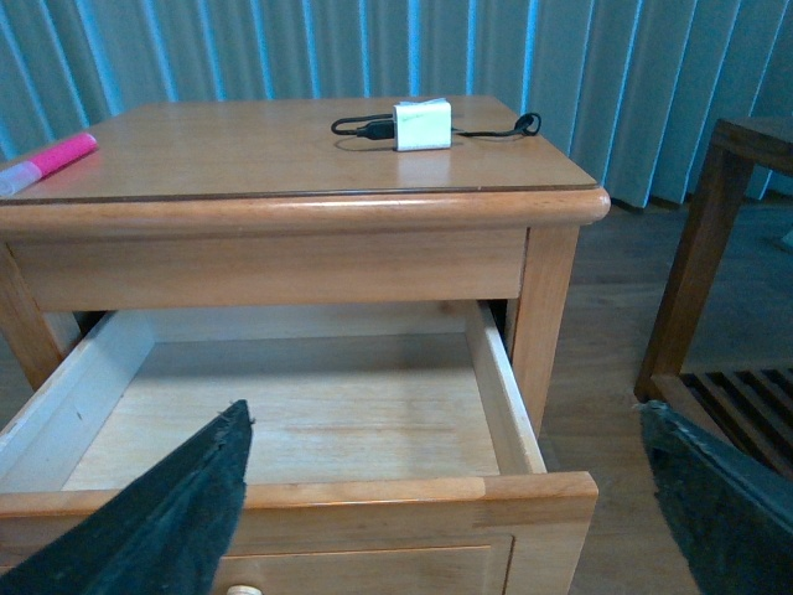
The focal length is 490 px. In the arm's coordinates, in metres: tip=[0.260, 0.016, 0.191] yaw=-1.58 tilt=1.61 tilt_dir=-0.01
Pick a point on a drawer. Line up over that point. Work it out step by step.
Drawer: at (444, 458)
Spot straight below the gripper: below the image
Gap right in the image ≈ 0.021 m
Gap up in the image ≈ 0.208 m
Image right, in the arm's axes = (cos(yaw), sin(yaw)) = (cos(-1.58), sin(-1.58)) = (-0.009, -1.000)
Image up, in the arm's axes = (-sin(yaw), cos(yaw)) = (1.000, -0.009)
Move = gap right × image right + gap up × image up = 0.021 × (-0.009, -1.000) + 0.208 × (1.000, -0.009) = (0.208, -0.023) m
Target = tip + move = (0.260, 0.016) + (0.208, -0.023) = (0.468, -0.007) m
Length of the move = √(0.208² + (-0.023)²) = 0.209 m
Already lined up (within 0.02 m)? 0.209 ≥ 0.02, so no
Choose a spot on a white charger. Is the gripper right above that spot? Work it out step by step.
White charger: at (423, 124)
Spot straight below the gripper: below the image
Gap right in the image ≈ 0.014 m
Gap up in the image ≈ 0.366 m
Image right, in the arm's axes = (cos(yaw), sin(yaw)) = (cos(-1.58), sin(-1.58)) = (-0.009, -1.000)
Image up, in the arm's axes = (-sin(yaw), cos(yaw)) = (1.000, -0.009)
Move = gap right × image right + gap up × image up = 0.014 × (-0.009, -1.000) + 0.366 × (1.000, -0.009) = (0.366, -0.017) m
Target = tip + move = (0.260, 0.016) + (0.366, -0.017) = (0.626, -0.001) m
Length of the move = √(0.366² + (-0.017)²) = 0.366 m
Lined up (within 0.02 m)? 0.366 ≥ 0.02, so no
